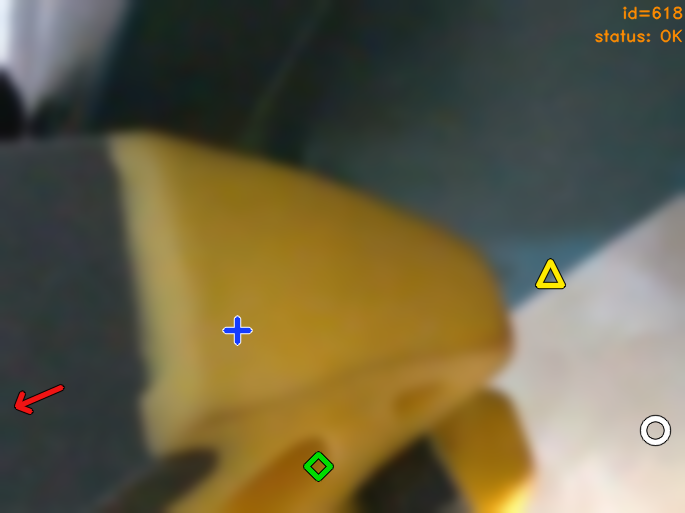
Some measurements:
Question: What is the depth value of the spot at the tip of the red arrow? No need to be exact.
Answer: Approximately 7 cm

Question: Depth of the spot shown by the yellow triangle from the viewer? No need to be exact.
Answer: Approximately 15 cm

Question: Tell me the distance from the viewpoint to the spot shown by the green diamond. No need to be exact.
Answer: Approximately 8 cm

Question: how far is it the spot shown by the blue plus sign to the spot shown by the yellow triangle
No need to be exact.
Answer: Approximately 9 cm

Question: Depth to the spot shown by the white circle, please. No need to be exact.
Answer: Approximately 13 cm

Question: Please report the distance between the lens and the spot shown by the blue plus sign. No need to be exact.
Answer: Approximately 7 cm

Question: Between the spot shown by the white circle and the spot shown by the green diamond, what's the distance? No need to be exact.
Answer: Approximately 7 cm

